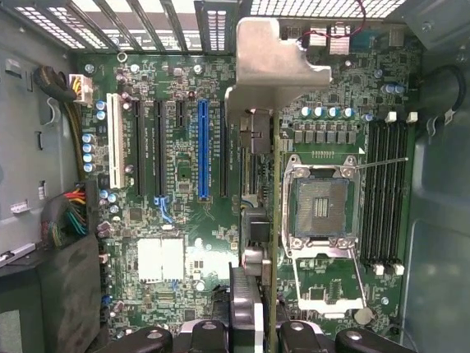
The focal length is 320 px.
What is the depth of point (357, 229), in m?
0.324
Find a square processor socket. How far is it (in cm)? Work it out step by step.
Position in the image: (321, 197)
Endpoints: (320, 236), (322, 178)
Apparent span = sqrt((322 - 320)^2 + (236 - 178)^2) = 58 px
Actual span: about 5.7 cm
Depth = focal length * actual span / apparent span = 320 * 5.7 / 58 = 31.4 cm
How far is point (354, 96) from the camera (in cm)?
30.7
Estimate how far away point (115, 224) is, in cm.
31.8
